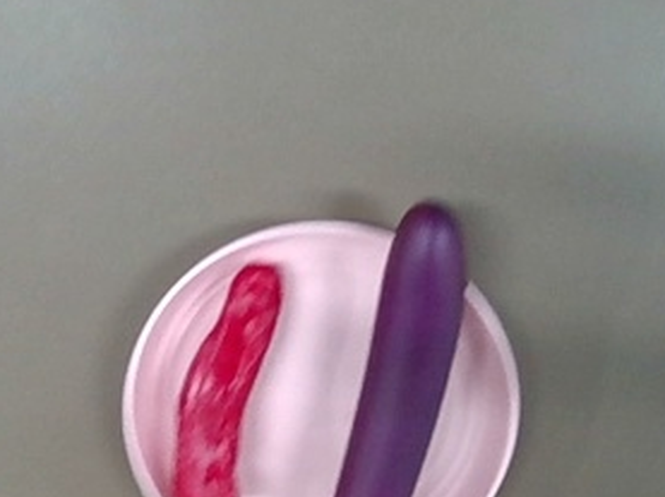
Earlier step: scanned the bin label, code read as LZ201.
What is the distance between the camera and the eggplant at (397, 411), in mm? Reply in plain English. The distance from the camera to the eggplant at (397, 411) comes out to 436 millimetres.
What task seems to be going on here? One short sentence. It looks like long food-like items are being placed in or picked from a round dish.
Point (265, 246) is how far from the camera, in mm? Reply in plain English. From the lens, point (265, 246) is about 464 millimetres away.
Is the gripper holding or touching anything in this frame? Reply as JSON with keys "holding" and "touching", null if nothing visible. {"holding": null, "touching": null}
Does point (567, 330) fall at a range of less than 200 millimetres from the camera? No.
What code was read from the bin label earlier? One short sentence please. The bin label code was LZ201.
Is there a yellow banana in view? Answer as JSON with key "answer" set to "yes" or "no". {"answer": "no"}
